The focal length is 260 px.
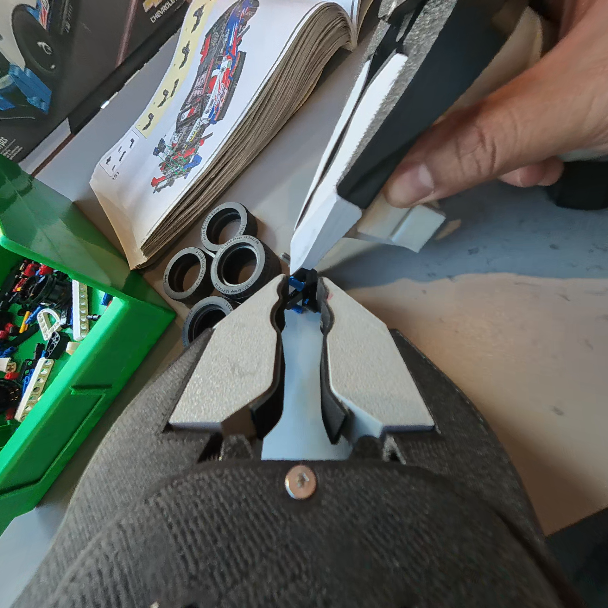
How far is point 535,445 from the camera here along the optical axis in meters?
0.11

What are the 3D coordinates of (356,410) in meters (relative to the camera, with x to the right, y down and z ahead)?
(0.014, 0.028, 0.067)

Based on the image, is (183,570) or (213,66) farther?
(213,66)

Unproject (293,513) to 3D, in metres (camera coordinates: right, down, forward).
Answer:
(-0.002, 0.038, 0.046)

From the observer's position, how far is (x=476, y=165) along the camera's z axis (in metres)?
0.08

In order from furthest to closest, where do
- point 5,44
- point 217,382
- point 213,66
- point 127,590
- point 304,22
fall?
point 5,44 → point 213,66 → point 304,22 → point 217,382 → point 127,590

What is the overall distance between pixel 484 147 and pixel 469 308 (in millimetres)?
77

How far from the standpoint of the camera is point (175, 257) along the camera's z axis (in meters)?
0.20

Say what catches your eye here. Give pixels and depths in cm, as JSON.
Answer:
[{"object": "open instruction booklet", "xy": [210, 108], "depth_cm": 22.1}]

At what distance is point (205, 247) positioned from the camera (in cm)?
21.1

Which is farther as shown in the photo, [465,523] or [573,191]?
[573,191]

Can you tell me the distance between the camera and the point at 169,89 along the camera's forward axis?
10.91 inches

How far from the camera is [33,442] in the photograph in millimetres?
149

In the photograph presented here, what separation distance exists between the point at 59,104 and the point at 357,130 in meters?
0.55

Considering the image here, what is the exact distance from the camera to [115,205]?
272 millimetres

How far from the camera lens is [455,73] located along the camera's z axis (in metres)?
0.06

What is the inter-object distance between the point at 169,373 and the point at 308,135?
0.20m

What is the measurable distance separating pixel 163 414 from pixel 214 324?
0.12 m
